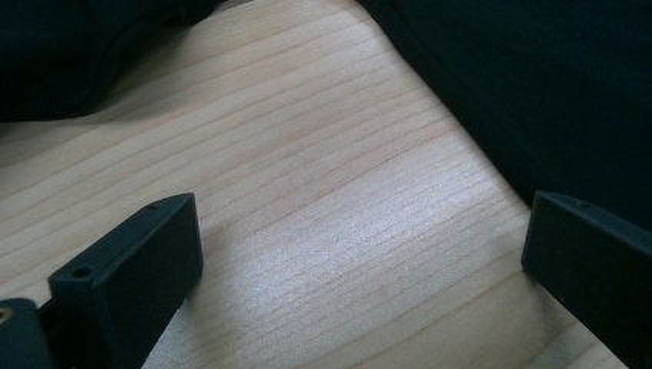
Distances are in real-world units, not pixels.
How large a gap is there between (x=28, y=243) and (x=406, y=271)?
114 millimetres

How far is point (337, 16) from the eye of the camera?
0.474 ft

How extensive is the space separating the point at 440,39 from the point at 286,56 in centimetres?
6.2

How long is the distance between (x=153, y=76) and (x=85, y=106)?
0.03 m

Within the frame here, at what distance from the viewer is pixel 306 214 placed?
0.10 metres

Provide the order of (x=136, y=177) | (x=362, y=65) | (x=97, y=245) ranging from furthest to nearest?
(x=362, y=65) → (x=136, y=177) → (x=97, y=245)

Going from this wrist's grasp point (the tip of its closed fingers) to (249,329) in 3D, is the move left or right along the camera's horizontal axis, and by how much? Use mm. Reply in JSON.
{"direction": "left", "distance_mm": 30}

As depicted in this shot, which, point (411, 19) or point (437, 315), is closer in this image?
point (437, 315)

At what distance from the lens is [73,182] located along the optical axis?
0.361 feet

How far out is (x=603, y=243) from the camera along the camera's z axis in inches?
2.54

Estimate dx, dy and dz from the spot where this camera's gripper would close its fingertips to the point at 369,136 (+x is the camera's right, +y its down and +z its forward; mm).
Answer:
(6, -24, 3)

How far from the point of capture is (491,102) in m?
0.12

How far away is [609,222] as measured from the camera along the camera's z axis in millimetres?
67

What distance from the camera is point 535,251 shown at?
0.08m

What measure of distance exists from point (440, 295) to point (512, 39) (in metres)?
0.11

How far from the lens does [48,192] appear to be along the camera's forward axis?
0.11 metres

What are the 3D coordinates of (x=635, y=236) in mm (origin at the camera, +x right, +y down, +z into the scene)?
(58, 10, 62)

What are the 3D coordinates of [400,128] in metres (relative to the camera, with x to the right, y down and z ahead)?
(0.026, -0.020, 0.118)

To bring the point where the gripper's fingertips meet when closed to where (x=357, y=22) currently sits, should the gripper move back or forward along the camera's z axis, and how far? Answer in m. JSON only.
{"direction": "forward", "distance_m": 0.029}

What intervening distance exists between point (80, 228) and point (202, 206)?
38 mm

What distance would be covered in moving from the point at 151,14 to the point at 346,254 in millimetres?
108

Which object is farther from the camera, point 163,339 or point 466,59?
point 466,59

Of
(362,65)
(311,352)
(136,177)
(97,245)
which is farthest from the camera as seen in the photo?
(362,65)

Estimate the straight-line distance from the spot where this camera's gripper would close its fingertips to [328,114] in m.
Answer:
0.04

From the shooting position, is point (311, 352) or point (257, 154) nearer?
point (311, 352)

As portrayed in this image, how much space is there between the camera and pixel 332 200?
0.11 m

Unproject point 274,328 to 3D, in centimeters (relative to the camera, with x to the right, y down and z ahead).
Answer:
(-1.4, 3.9, 9.0)
